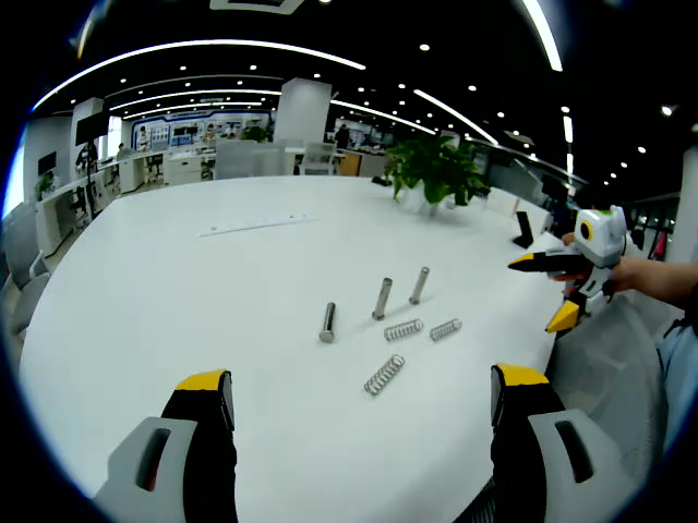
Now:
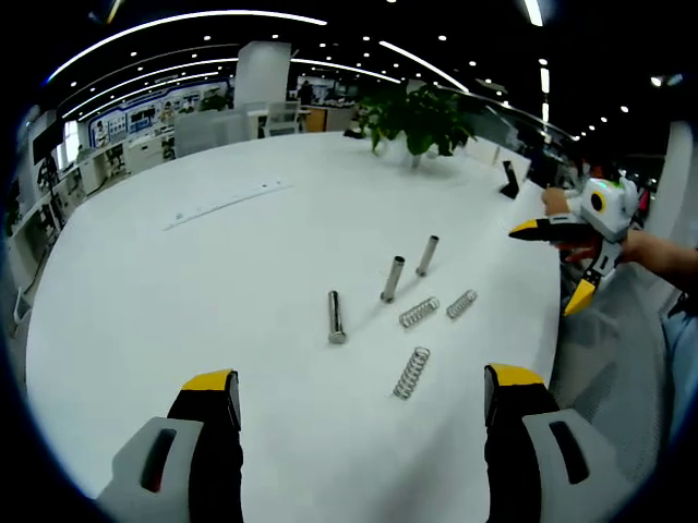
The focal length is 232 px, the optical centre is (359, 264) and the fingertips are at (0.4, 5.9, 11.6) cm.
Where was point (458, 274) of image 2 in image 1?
[448, 304]
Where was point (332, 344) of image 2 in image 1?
[321, 342]
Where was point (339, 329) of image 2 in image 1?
[330, 330]
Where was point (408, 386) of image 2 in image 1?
[378, 385]
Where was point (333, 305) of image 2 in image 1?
[329, 313]
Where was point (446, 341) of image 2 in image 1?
[425, 356]
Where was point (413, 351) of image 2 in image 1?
[390, 357]
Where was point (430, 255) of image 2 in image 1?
[422, 285]
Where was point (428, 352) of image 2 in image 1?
[403, 360]
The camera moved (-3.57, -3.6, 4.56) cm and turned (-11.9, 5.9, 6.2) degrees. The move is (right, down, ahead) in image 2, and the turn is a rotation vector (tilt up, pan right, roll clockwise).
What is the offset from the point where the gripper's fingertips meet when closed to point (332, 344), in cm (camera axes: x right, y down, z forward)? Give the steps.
Same point in image 1: (321, 342)
Lens distortion: small
With the camera's turn undone = (321, 342) rotated by (11.9, -5.9, -6.2) degrees = (304, 297)
Parallax in y = 297 - 344 = -47 px
Pixels from centre = 297 - 264 = 33 px
Depth = (focal length * move down - pixels from centre * move ahead) / parallax = (232 * (-3.6) - 33 * 4.56) / (-47) = (-835.2 - 150.48) / (-47) = -985.68 / (-47) = 21.0 cm
Right of the camera: about -2.6 cm
Down from the camera: about 7.7 cm
From the fingertips = (right, down, depth) - fingertips = (-2.6, 7.7, 21.0) - (0.4, 5.9, 11.6) = (-3.0, 1.8, 9.4) cm
Between the fingers? no
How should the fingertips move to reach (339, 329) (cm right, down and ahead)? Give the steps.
Same point in image 1: (330, 330)
Lens distortion: small
With the camera's turn undone = (330, 330) rotated by (11.9, -5.9, -6.2) degrees = (312, 285)
Parallax in y = 285 - 329 = -44 px
Pixels from centre = 285 - 264 = 21 px
Depth = (focal length * move down - pixels from centre * move ahead) / parallax = (232 * (-3.6) - 21 * 4.56) / (-44) = (-835.2 - 95.76) / (-44) = -930.96 / (-44) = 21.2 cm
Right of the camera: about -1.9 cm
Down from the camera: about 6.2 cm
From the fingertips = (right, down, depth) - fingertips = (-1.9, 6.2, 21.2) - (0.4, 5.9, 11.6) = (-2.3, 0.3, 9.6) cm
Between the fingers? no
